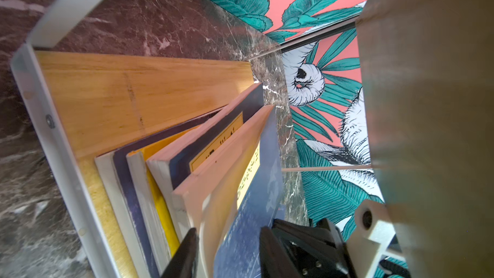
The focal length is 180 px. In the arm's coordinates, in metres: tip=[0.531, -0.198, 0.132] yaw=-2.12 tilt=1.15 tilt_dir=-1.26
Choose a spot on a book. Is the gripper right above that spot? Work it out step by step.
Book: at (204, 199)
Going straight down, the gripper lands at: (202, 234)
Offset right in the image: about -0.002 m
Offset up in the image: about 0.018 m
Image right, in the arm's axes = (cos(yaw), sin(yaw)) = (cos(-2.12), sin(-2.12)) = (-0.522, -0.853)
Image up, in the arm's axes = (-sin(yaw), cos(yaw)) = (0.853, -0.522)
Move = offset right * image right + offset up * image up = -0.002 * (-0.522, -0.853) + 0.018 * (0.853, -0.522) = (0.016, -0.008) m
Goal = tip + move = (0.531, -0.198) + (0.016, -0.008) = (0.547, -0.206) m
Distance to move = sqrt(0.016^2 + (-0.008)^2) = 0.018 m
Lined up (within 0.02 m)? 0.018 < 0.02, so yes
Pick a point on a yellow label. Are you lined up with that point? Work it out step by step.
Yellow label: at (253, 165)
Going straight down, the gripper lands at: (202, 234)
Offset right in the image: about 0.077 m
Offset up in the image: about 0.044 m
Image right, in the arm's axes = (cos(yaw), sin(yaw)) = (cos(-2.12), sin(-2.12)) = (-0.522, -0.853)
Image up, in the arm's axes = (-sin(yaw), cos(yaw)) = (0.853, -0.522)
Move = offset right * image right + offset up * image up = 0.077 * (-0.522, -0.853) + 0.044 * (0.853, -0.522) = (-0.003, -0.089) m
Goal = tip + move = (0.531, -0.198) + (-0.003, -0.089) = (0.528, -0.287) m
Distance to move = sqrt((-0.003)^2 + (-0.089)^2) = 0.089 m
Lined up (within 0.02 m)? 0.089 >= 0.02, so no
